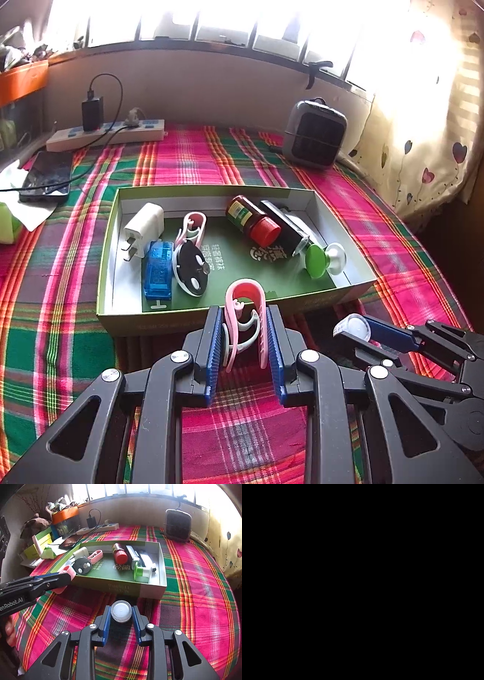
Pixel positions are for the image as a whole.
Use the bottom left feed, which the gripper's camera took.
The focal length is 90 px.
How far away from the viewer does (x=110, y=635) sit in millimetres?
117

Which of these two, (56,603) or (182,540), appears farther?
(182,540)

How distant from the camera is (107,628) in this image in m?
0.080

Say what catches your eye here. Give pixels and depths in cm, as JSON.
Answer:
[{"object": "green box", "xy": [124, 588], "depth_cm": 14.1}, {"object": "white cap", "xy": [121, 613], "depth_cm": 11.4}]

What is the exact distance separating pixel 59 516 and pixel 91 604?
644 mm

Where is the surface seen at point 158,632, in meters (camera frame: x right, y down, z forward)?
(0.032, 0.040, 0.066)

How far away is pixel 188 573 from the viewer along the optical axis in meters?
0.175

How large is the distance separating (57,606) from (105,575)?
124 millimetres

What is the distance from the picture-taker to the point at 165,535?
1.057 feet

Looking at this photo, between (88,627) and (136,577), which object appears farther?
(136,577)

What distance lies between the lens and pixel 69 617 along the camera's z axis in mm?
139

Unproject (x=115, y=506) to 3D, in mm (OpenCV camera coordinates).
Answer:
(-32, -494, 431)

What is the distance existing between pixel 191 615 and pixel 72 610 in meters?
0.208

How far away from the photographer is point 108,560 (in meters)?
0.230

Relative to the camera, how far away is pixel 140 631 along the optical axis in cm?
6.9

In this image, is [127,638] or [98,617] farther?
[127,638]

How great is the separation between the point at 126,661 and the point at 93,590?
0.136 meters

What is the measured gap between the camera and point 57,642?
0.162 ft
